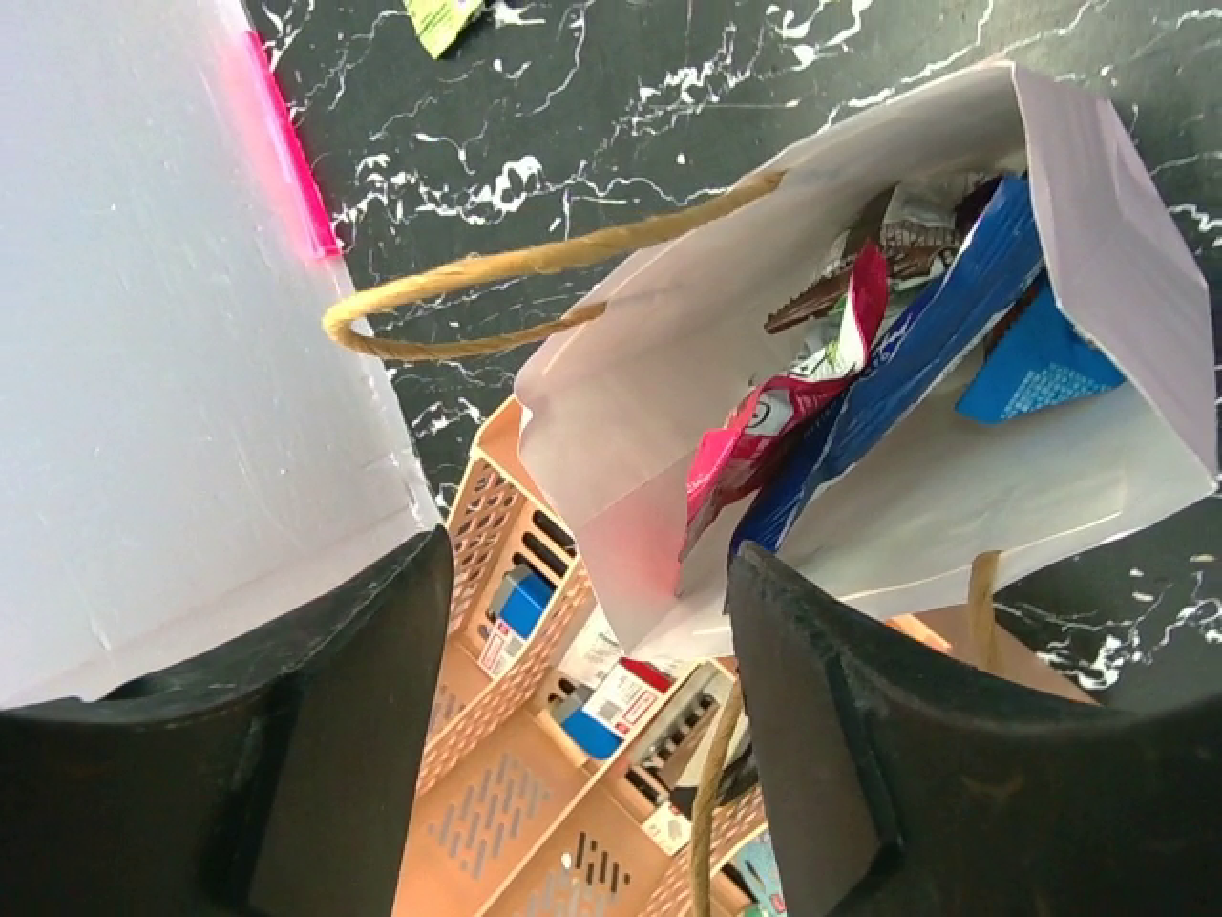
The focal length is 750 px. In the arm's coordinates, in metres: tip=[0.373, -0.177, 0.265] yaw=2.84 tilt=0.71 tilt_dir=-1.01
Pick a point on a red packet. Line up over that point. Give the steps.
Red packet: at (764, 430)
Going straight down, the gripper lands at: (691, 477)
Offset right in the picture ≈ 0.011 m
Offset up in the picture ≈ 0.009 m
Picture right, in the arm's axes = (cos(yaw), sin(yaw)) = (cos(2.84), sin(2.84)) = (-0.955, 0.297)
Picture up, in the arm's axes = (-sin(yaw), cos(yaw)) = (-0.297, -0.955)
Move = offset right × picture right + offset up × picture up = 0.011 × (-0.955, 0.297) + 0.009 × (-0.297, -0.955) = (-0.013, -0.005) m
New position = tip + move = (0.373, -0.177) + (-0.013, -0.005) = (0.360, -0.182) m
Distance to move = √((-0.013)² + (-0.005)²) = 0.014 m
Lined up before the move (within 0.02 m)? 0.014 < 0.02, so yes
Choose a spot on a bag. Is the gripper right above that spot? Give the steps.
Bag: at (631, 381)
Going straight down, the gripper lands at: (691, 477)
Offset right in the picture ≈ -0.048 m
Offset up in the picture ≈ 0.002 m
Picture right, in the arm's axes = (cos(yaw), sin(yaw)) = (cos(2.84), sin(2.84)) = (-0.955, 0.297)
Picture up, in the arm's axes = (-sin(yaw), cos(yaw)) = (-0.297, -0.955)
Move = offset right × picture right + offset up × picture up = -0.048 × (-0.955, 0.297) + 0.002 × (-0.297, -0.955) = (0.045, -0.016) m
New position = tip + move = (0.373, -0.177) + (0.045, -0.016) = (0.418, -0.193) m
Distance to move = √(0.045² + (-0.016)²) = 0.048 m
Lined up (within 0.02 m)? 0.048 ≥ 0.02, so no
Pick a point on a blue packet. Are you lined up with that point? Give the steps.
Blue packet: at (917, 344)
Going straight down, the gripper lands at: (691, 477)
Offset right in the picture ≈ 0.040 m
Offset up in the picture ≈ 0.031 m
Picture right, in the arm's axes = (cos(yaw), sin(yaw)) = (cos(2.84), sin(2.84)) = (-0.955, 0.297)
Picture up, in the arm's axes = (-sin(yaw), cos(yaw)) = (-0.297, -0.955)
Move = offset right × picture right + offset up × picture up = 0.040 × (-0.955, 0.297) + 0.031 × (-0.297, -0.955) = (-0.047, -0.018) m
New position = tip + move = (0.373, -0.177) + (-0.047, -0.018) = (0.326, -0.195) m
Distance to move = √((-0.047)² + (-0.018)²) = 0.050 m
Lined up (within 0.02 m)? 0.050 ≥ 0.02, so no
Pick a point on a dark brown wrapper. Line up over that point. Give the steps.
Dark brown wrapper: at (898, 249)
Going straight down, the gripper lands at: (691, 477)
Offset right in the picture ≈ 0.022 m
Offset up in the picture ≈ 0.046 m
Picture right, in the arm's axes = (cos(yaw), sin(yaw)) = (cos(2.84), sin(2.84)) = (-0.955, 0.297)
Picture up, in the arm's axes = (-sin(yaw), cos(yaw)) = (-0.297, -0.955)
Move = offset right × picture right + offset up × picture up = 0.022 × (-0.955, 0.297) + 0.046 × (-0.297, -0.955) = (-0.035, -0.037) m
New position = tip + move = (0.373, -0.177) + (-0.035, -0.037) = (0.338, -0.214) m
Distance to move = √((-0.035)² + (-0.037)²) = 0.051 m
Lined up before the move (within 0.02 m)? 0.051 ≥ 0.02, so no
